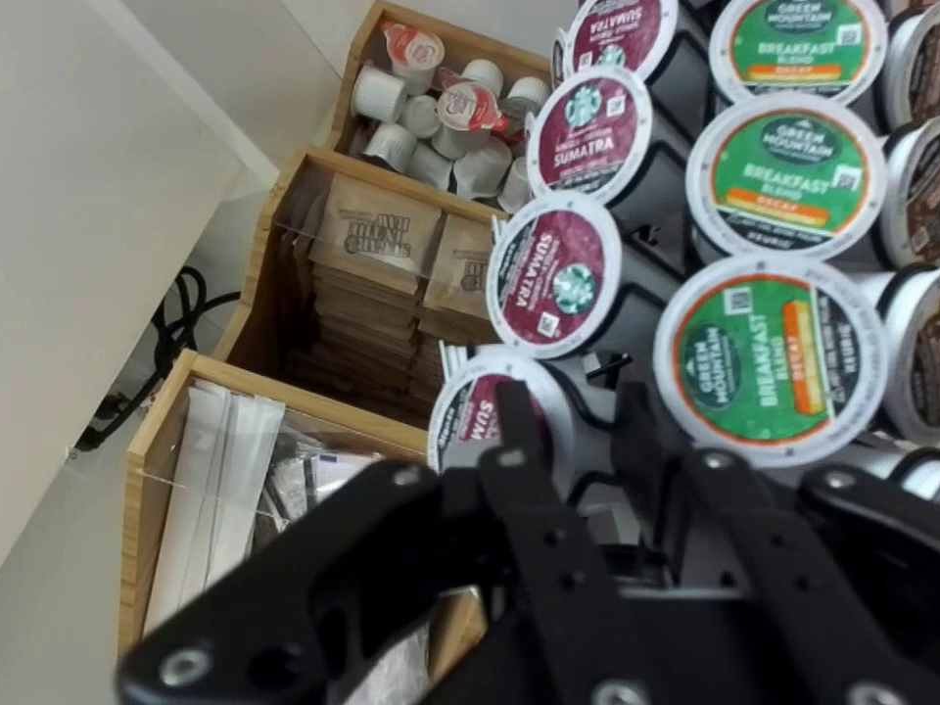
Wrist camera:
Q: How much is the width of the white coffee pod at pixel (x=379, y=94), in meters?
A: Around 0.033 m, I'd say.
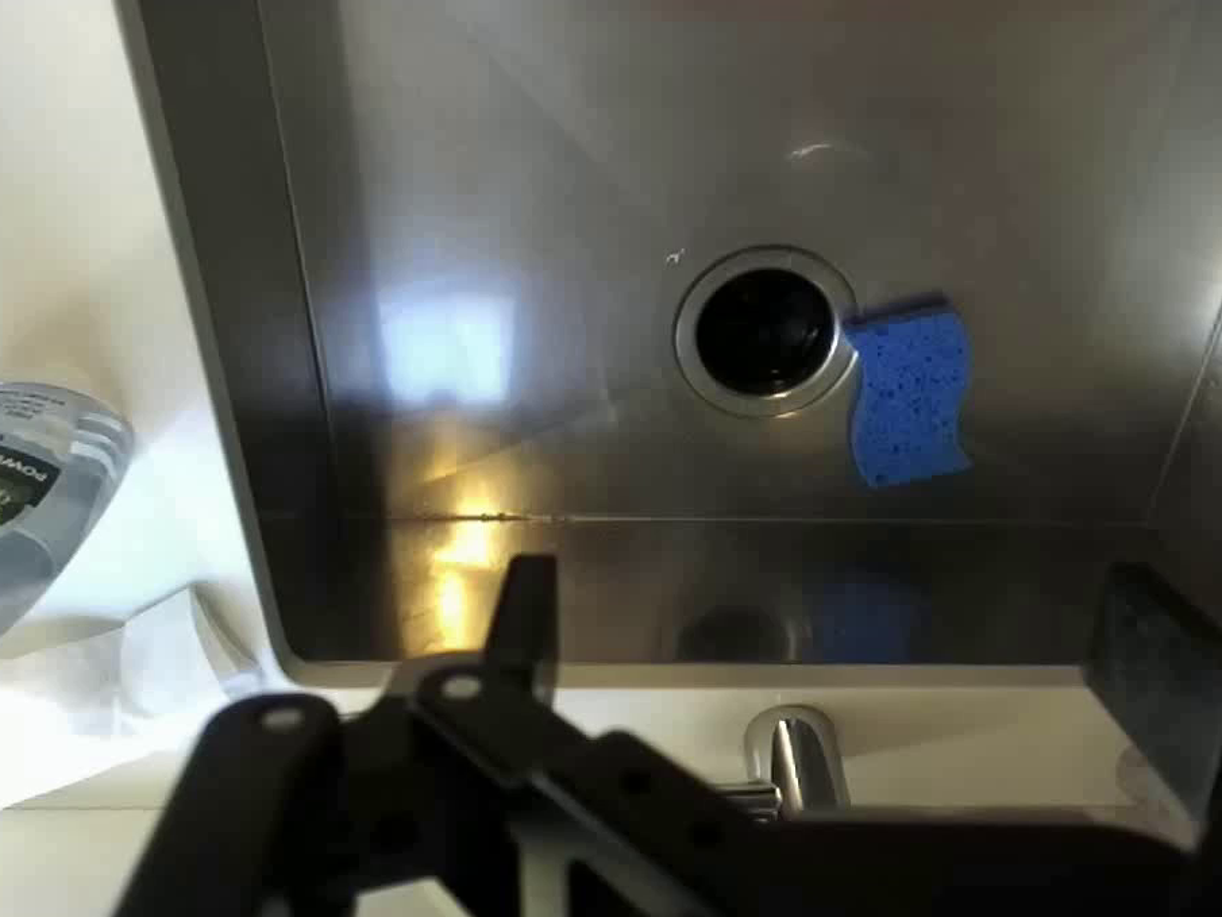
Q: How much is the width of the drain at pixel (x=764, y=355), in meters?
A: Around 0.100 m, I'd say.
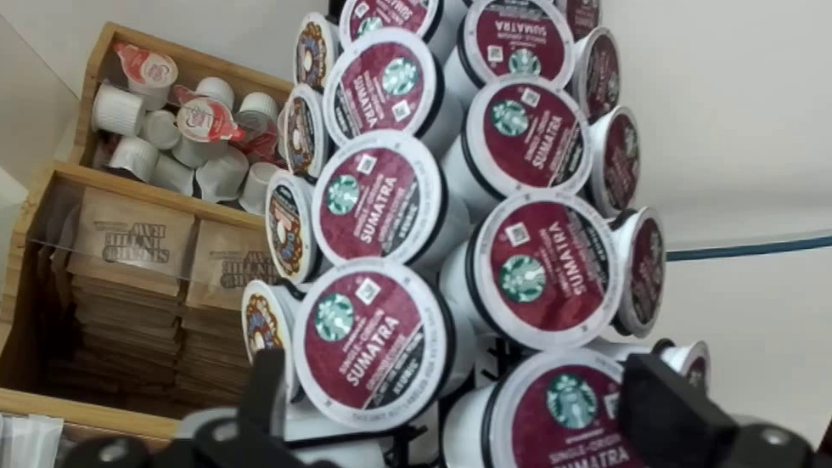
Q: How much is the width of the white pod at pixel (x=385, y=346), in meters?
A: Around 0.051 m, I'd say.
